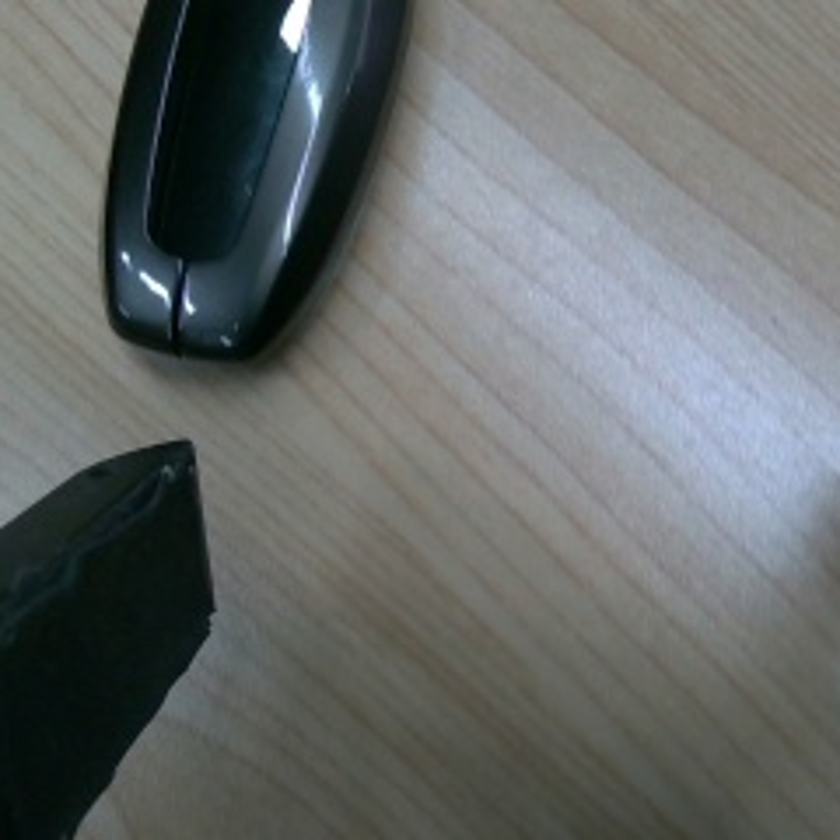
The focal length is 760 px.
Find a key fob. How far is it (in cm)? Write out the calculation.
Pixel: (246, 166)
Edges: (115, 133), (360, 195)
Apparent size = sqrt((360 - 115)^2 + (195 - 133)^2) = 253 px
True size ≈ 3.7 cm
Distance = focal length * true size / apparent size = 760 * 3.7 / 253 = 11.1 cm
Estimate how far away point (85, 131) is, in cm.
13.2
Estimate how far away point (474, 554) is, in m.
0.116
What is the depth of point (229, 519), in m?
0.119
